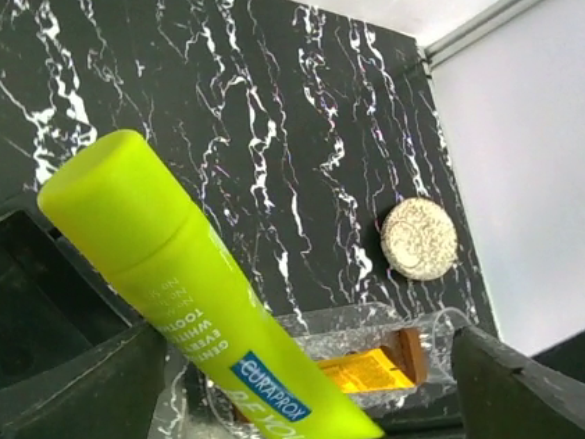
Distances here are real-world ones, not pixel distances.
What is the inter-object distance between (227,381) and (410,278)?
1.920ft

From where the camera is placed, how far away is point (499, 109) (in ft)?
2.878

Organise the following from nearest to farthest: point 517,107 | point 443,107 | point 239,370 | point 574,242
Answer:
point 239,370
point 574,242
point 517,107
point 443,107

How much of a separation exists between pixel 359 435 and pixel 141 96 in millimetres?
447

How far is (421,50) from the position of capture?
2.992ft

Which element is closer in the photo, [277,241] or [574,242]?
[277,241]

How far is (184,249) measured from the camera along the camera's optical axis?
0.126 meters

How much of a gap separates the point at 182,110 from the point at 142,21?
9.8 cm

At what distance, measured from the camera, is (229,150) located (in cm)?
59.1

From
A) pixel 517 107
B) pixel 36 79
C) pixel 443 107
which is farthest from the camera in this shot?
pixel 443 107

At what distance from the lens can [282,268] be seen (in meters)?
0.585

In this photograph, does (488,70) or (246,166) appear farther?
(488,70)

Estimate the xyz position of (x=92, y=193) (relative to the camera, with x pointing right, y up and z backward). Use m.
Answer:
(-0.041, 0.005, -0.113)

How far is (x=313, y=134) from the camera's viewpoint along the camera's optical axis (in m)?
0.681

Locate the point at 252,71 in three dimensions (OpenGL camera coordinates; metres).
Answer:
(-0.046, 0.171, -0.647)

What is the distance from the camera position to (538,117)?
2.721 feet

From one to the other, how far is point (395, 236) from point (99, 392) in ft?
2.082

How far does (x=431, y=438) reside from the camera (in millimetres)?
170

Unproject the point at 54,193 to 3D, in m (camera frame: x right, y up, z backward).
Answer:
(-0.049, 0.005, -0.114)

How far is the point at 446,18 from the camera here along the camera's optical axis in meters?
0.877

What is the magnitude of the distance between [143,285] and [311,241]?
505mm

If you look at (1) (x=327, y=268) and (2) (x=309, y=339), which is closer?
(2) (x=309, y=339)

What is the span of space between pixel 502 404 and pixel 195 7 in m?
0.602
